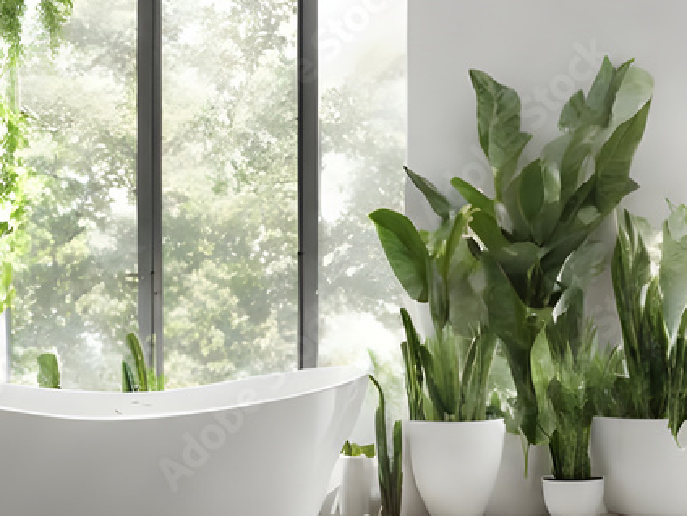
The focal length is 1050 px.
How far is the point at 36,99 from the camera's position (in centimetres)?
469

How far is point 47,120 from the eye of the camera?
15.4 ft

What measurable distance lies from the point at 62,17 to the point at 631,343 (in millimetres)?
2697

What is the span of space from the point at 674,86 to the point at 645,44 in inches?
8.8

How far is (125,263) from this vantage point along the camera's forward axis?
4.70m

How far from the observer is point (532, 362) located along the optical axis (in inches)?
166

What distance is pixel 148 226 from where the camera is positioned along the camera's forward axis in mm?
4698

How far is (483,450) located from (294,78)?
5.98ft

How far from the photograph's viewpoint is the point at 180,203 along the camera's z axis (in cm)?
470

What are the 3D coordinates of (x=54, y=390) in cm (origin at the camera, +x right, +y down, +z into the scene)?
(-110, 50, 408)

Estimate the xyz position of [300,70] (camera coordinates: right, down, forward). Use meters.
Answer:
(-0.19, -0.83, 4.69)

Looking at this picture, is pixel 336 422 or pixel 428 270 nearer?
pixel 336 422

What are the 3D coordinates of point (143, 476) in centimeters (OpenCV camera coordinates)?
(-59, 65, 315)

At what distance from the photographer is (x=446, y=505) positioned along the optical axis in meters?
4.22

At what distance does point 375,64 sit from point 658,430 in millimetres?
2000

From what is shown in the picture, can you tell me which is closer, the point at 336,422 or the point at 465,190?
the point at 336,422

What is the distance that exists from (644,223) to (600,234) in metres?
0.19

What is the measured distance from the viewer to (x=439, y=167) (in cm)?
453

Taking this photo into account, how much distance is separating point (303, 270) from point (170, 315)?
0.62 m

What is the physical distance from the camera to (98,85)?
15.5 feet

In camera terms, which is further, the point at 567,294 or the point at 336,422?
the point at 567,294
